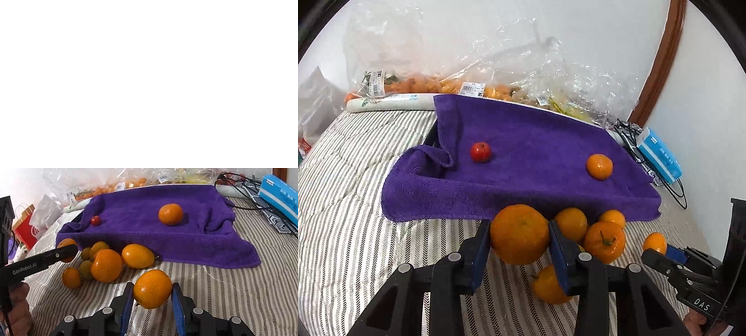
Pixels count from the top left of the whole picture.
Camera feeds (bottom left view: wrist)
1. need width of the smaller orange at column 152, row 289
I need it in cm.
3.4cm
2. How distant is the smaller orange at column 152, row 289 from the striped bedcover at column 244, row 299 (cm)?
10.5cm
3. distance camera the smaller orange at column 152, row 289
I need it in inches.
3.9in
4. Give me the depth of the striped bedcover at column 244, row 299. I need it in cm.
11.0cm
